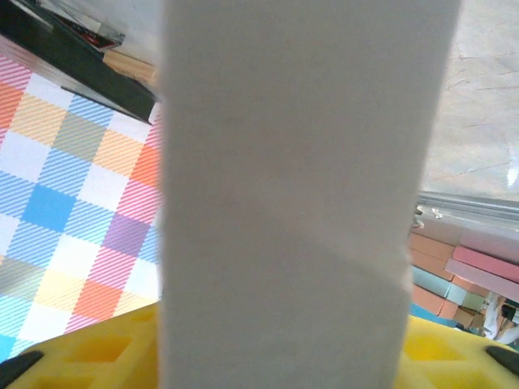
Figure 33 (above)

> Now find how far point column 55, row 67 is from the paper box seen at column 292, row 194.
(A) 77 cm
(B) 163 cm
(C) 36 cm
C
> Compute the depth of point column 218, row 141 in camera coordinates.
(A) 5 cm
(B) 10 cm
A
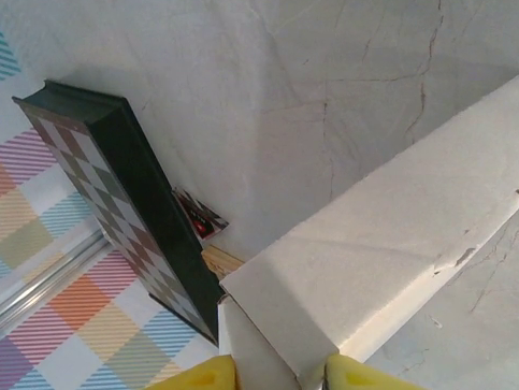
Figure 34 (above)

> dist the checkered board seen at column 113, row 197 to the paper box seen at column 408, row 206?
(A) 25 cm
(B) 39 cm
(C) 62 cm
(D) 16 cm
B
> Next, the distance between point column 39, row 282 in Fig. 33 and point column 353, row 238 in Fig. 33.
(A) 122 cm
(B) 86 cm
B
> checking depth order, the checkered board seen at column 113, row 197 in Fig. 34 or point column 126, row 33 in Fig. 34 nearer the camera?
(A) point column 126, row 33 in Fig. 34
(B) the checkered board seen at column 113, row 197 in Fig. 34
A
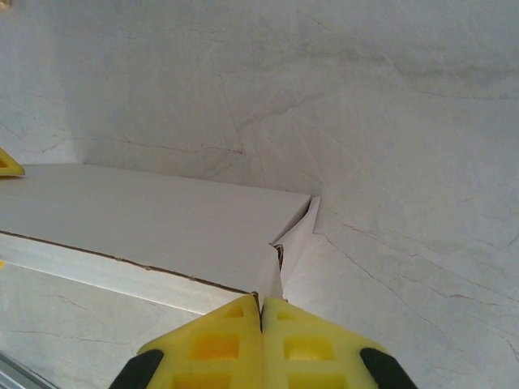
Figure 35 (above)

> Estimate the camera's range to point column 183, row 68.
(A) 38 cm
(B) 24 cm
B
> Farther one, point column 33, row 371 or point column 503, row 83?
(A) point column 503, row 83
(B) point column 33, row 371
B
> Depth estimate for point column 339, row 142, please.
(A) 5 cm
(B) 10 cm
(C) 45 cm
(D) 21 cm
D
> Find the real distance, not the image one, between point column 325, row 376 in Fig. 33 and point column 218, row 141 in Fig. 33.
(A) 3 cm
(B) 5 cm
B
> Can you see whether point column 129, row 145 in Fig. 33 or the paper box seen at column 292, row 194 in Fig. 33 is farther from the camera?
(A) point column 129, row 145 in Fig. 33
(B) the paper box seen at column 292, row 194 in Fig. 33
A
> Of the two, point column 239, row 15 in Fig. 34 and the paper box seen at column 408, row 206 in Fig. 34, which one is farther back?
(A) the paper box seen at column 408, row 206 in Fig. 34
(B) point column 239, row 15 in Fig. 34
B
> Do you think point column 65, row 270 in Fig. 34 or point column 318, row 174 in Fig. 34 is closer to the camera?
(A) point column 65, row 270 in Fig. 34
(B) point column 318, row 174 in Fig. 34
B
